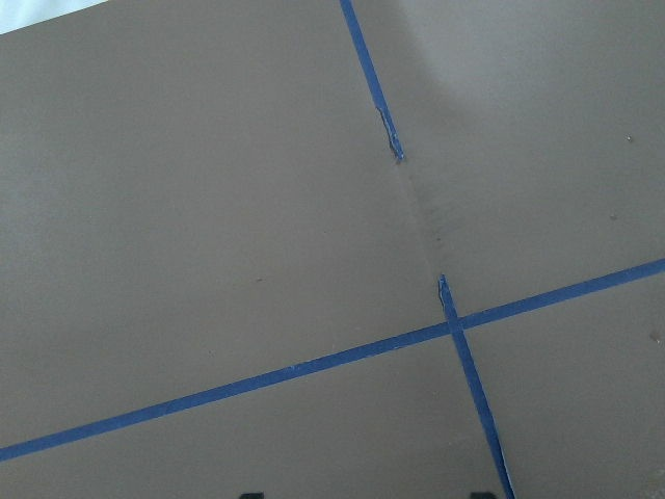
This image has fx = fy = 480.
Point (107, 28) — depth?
about 47.4 centimetres
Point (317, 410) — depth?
about 38.1 centimetres
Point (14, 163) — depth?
about 45.1 centimetres
